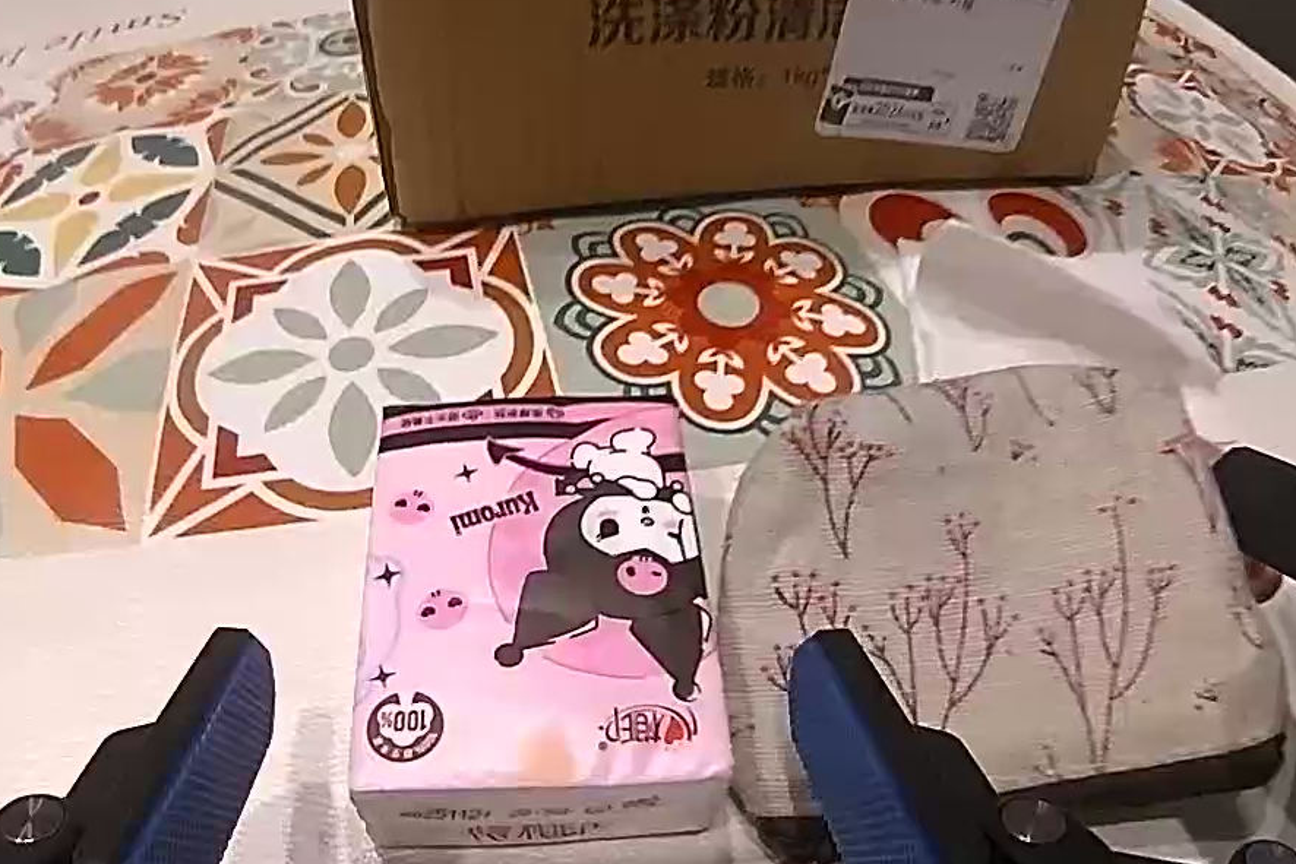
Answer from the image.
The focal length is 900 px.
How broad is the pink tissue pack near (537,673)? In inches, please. 1.9
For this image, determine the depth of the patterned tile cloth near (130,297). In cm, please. 22.7
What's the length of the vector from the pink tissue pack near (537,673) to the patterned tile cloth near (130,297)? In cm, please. 16.8
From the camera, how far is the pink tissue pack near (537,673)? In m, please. 0.118
